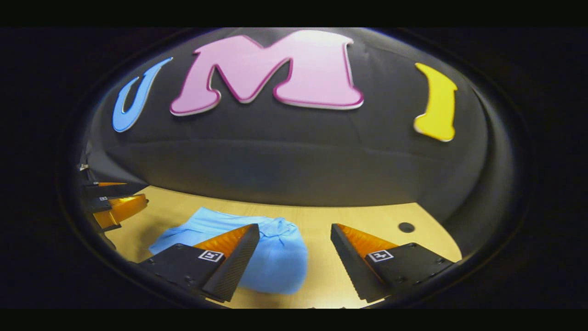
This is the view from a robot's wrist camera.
Which sits closer to the camera, the spot at pixel x=342, y=173 or the spot at pixel x=291, y=200, in this frame? Answer: the spot at pixel x=342, y=173
Please report the distance between the lens and the spot at pixel x=292, y=191. Answer: 356 mm
Tell which is farther away: the spot at pixel x=372, y=120 or the spot at pixel x=400, y=204. Answer: the spot at pixel x=400, y=204
How far away from the viewer does the spot at pixel x=191, y=220 sit? Answer: 307 mm
